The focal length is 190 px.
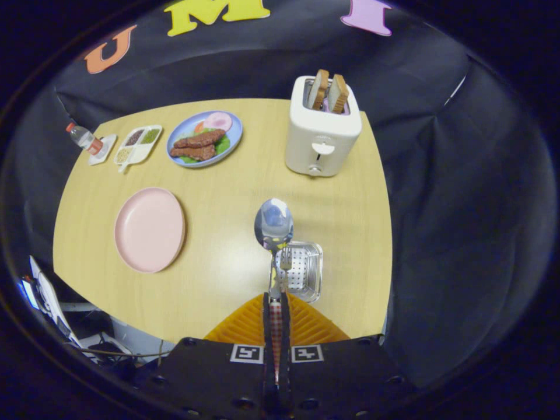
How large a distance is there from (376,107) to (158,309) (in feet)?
3.31

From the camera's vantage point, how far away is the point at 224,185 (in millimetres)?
403

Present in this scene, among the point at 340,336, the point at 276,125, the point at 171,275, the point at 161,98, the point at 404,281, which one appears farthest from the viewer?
the point at 404,281

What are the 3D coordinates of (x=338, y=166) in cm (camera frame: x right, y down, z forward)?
(12.0, -10.4, 36.9)

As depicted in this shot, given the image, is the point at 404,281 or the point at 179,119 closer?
the point at 179,119

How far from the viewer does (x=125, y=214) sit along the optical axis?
0.34 meters

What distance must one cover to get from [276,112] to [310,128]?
29.9cm

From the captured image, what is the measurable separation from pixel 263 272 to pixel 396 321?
72.7 cm

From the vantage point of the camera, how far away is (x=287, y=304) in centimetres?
11.3

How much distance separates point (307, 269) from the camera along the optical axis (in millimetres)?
321

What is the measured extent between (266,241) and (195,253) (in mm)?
250

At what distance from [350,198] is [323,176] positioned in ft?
0.28

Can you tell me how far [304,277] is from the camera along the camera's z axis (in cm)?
31.8

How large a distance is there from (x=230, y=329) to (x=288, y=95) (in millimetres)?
770

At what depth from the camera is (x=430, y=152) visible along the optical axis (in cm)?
54.7

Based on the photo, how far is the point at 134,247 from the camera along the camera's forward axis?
0.33 m

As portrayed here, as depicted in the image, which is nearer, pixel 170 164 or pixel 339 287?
pixel 339 287

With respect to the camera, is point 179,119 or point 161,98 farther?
point 161,98

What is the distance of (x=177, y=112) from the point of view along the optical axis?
49.1 centimetres

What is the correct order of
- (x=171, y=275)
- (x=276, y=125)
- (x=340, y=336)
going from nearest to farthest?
(x=340, y=336) → (x=171, y=275) → (x=276, y=125)

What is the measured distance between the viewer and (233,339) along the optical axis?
0.07 m

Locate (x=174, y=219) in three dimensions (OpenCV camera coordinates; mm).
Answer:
(-226, 23, 356)

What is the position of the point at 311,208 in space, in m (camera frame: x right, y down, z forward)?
(0.066, -0.004, 0.389)
